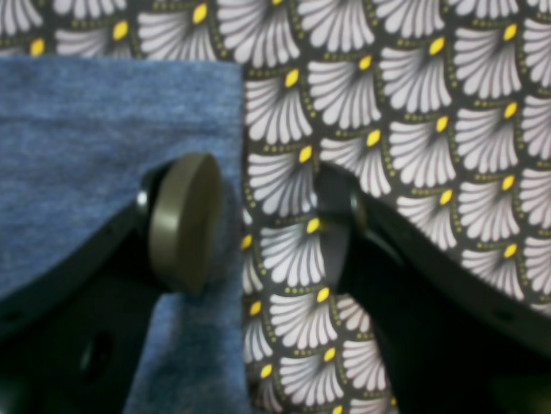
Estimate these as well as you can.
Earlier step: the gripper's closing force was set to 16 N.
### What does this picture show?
Two dark, blurry gripper fingers are above a piece of blue denim-like fabric lying on a black cloth with a white fan pattern and yellow spots.

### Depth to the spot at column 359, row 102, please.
Approx. 11.3 cm

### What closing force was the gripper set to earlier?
The closing force was set to 16 N.

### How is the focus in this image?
Fabrics fairly clear, gripper fingers blurry.

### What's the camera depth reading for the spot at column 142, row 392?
Approx. 11.6 cm

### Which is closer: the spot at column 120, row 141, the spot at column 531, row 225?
The spot at column 120, row 141

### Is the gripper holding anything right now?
No, its fingers are open with nothing held between them.

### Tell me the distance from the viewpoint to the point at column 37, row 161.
Approx. 10.4 cm

